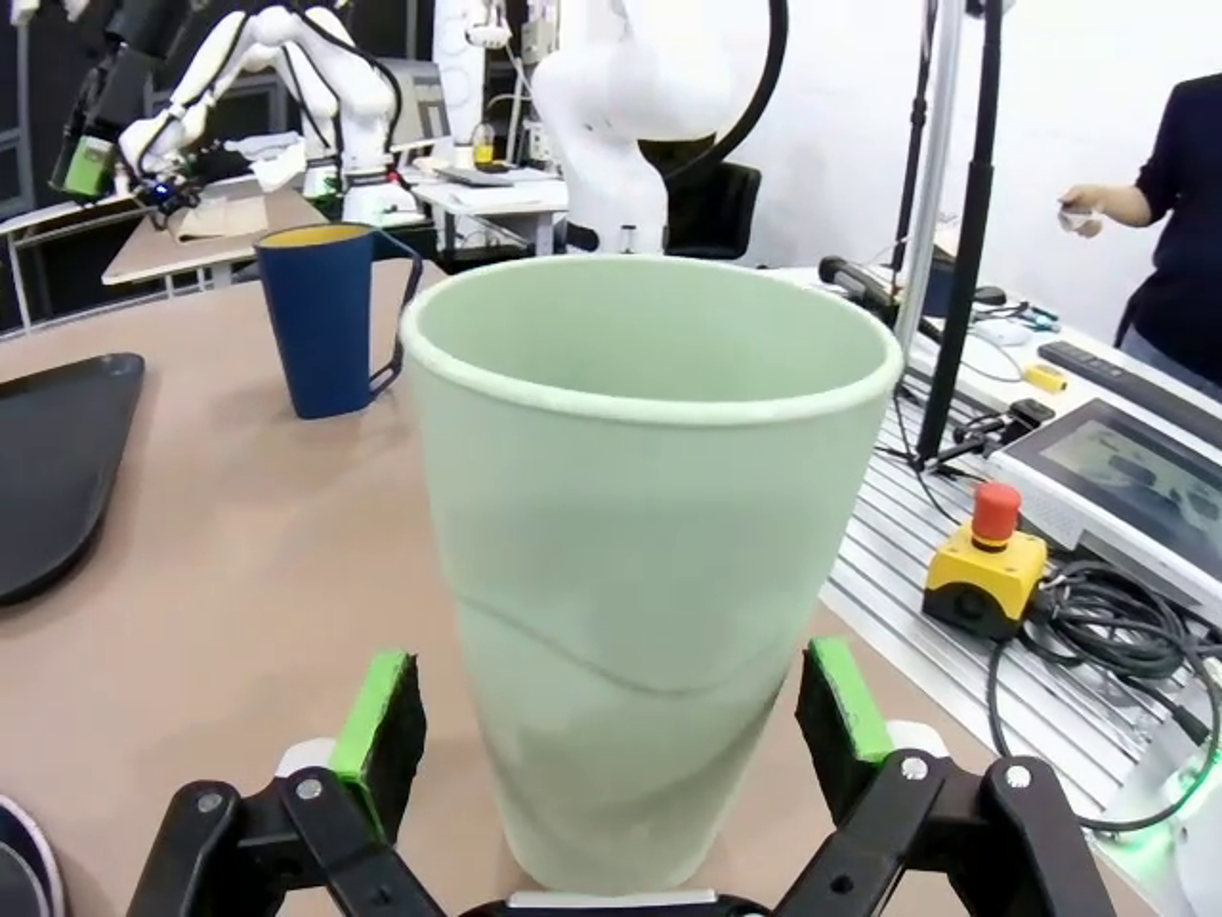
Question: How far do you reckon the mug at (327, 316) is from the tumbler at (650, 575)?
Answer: 36.4 cm

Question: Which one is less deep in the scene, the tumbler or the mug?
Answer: the tumbler

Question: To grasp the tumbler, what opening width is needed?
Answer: 6.8 cm

